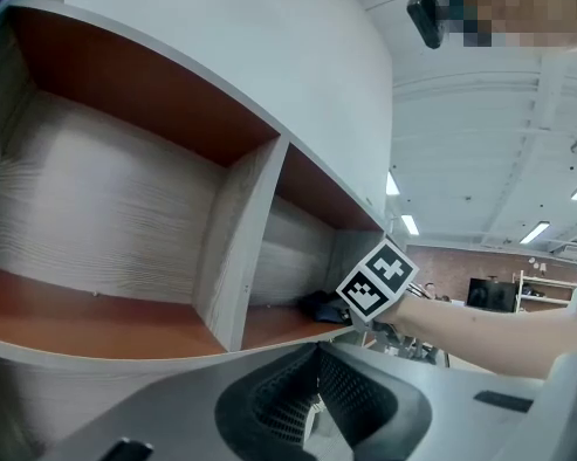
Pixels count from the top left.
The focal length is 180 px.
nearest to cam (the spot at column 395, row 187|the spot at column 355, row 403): the spot at column 355, row 403
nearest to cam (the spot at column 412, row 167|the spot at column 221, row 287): the spot at column 221, row 287
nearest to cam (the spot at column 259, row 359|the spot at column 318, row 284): the spot at column 259, row 359
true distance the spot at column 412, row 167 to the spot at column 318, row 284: 2.892 m
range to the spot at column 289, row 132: 0.171 m
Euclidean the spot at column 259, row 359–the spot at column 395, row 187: 2.801 m
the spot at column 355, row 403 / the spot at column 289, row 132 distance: 0.216 m
